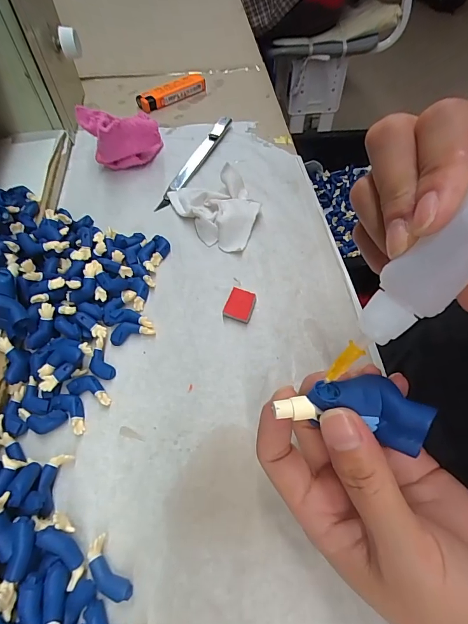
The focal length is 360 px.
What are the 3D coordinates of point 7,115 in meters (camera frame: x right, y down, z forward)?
(-0.204, -0.177, 0.326)

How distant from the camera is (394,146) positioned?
12.3 cm

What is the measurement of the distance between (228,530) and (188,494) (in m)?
0.027

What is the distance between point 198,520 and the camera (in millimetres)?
181

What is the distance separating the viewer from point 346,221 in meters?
0.616

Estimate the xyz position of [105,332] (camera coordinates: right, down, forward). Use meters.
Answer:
(-0.084, 0.013, 0.235)

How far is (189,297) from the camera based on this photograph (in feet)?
0.846

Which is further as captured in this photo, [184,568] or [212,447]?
[212,447]

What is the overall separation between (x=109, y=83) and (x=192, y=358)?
37.4 centimetres

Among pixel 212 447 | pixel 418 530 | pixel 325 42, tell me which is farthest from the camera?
pixel 325 42

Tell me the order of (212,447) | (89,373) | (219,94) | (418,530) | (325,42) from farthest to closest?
(325,42) > (219,94) > (89,373) > (212,447) > (418,530)

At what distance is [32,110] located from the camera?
1.066ft

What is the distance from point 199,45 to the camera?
0.678 m

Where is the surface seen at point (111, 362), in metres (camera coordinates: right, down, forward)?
(-0.078, 0.032, 0.231)

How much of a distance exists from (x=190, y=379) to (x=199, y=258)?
0.100 m

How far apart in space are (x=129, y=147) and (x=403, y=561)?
0.336 meters

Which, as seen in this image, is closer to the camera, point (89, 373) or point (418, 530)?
point (418, 530)

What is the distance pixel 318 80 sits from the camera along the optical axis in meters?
1.085

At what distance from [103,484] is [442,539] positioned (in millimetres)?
157

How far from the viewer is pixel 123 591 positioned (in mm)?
162

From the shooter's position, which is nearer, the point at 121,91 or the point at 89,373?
the point at 89,373

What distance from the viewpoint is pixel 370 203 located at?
0.452 ft

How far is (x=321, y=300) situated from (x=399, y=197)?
0.436ft
